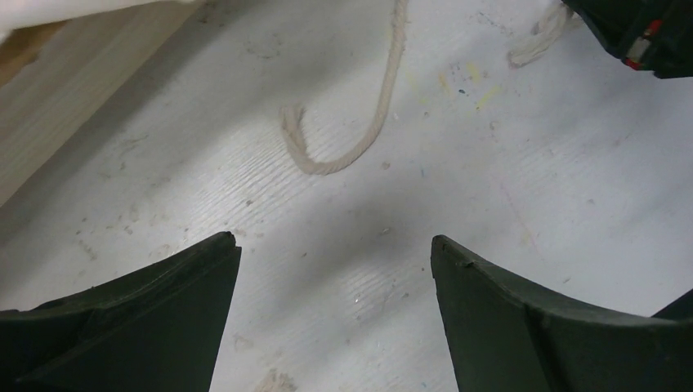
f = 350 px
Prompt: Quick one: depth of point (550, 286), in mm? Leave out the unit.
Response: 245

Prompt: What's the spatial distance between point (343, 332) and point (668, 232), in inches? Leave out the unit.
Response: 9.4

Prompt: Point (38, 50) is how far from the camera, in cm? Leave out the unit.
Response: 11.0

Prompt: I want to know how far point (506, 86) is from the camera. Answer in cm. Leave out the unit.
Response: 23.9

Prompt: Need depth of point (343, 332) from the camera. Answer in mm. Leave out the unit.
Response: 240

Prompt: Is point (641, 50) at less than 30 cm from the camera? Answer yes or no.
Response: yes

